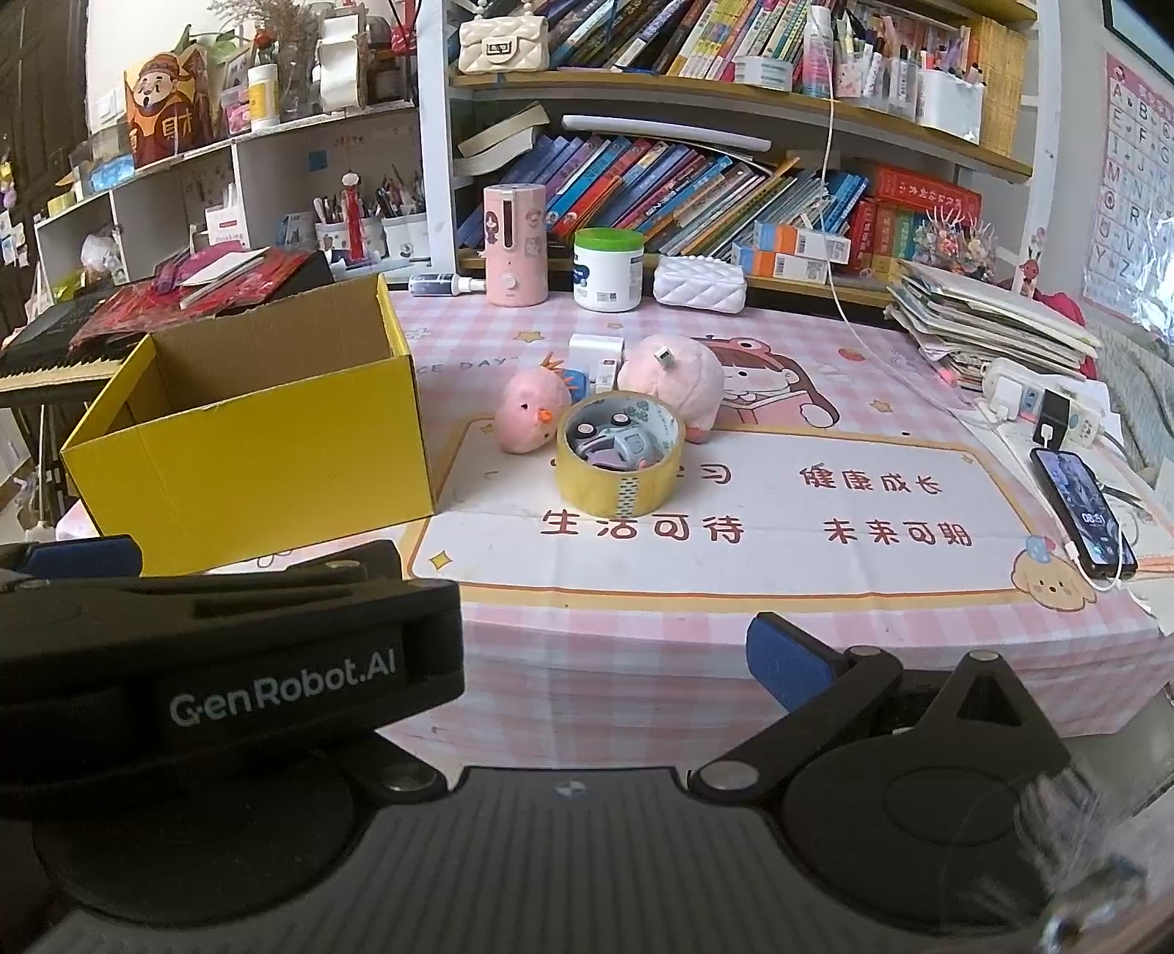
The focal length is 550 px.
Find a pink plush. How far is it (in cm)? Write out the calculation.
Location: (687, 379)
Opposite edges: (635, 345), (718, 409)
Apparent span = √((718 − 635)² + (409 − 345)²) = 105 px
Real span ≈ 8.2 cm
Depth = focal length × real span ÷ apparent span = 550 × 8.2 ÷ 105 = 43.0 cm
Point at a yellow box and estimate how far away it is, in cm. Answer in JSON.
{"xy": [258, 432], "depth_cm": 28.1}
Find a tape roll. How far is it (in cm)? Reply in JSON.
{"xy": [596, 492], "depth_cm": 35.5}
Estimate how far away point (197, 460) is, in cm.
27.3
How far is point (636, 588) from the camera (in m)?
0.318
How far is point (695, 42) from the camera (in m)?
0.585
